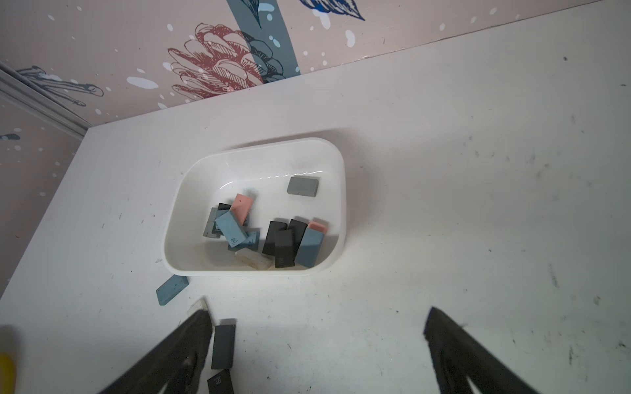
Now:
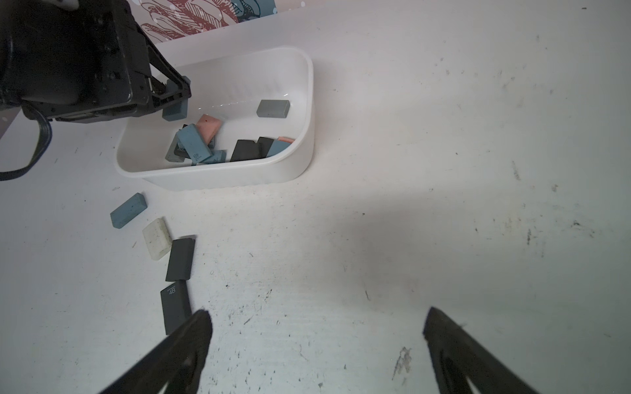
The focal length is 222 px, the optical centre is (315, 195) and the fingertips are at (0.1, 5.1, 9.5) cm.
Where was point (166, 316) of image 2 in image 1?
out of view
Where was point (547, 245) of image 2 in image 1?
[591, 368]
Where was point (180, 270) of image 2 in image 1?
[224, 358]
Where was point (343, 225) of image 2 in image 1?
[377, 322]
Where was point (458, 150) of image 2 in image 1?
[491, 246]
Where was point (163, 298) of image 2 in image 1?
[210, 388]
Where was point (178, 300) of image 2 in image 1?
[224, 390]
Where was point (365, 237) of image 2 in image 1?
[399, 338]
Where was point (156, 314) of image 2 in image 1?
out of view
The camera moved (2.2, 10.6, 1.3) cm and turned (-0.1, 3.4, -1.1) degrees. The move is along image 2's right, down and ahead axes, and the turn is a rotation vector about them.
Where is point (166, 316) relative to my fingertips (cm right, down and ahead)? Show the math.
Match in image 1: out of view, so can't triangulate
Depth: about 23.3 cm
Right of the camera: about -15.8 cm
Down from the camera: about 11.9 cm
From the fingertips = (right, down, depth) - fingertips = (-15.8, 11.9, 23.3) - (0.1, 5.1, 9.5) = (-15.9, 6.8, 13.8) cm
Between the fingers? no
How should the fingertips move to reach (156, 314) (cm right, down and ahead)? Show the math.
Match in image 1: out of view, so can't triangulate
Depth: about 24.7 cm
Right of the camera: about -17.8 cm
Down from the camera: about 12.4 cm
From the fingertips = (right, down, depth) - fingertips = (-17.8, 12.4, 24.7) - (0.1, 5.1, 9.5) = (-17.9, 7.3, 15.2) cm
Between the fingers? no
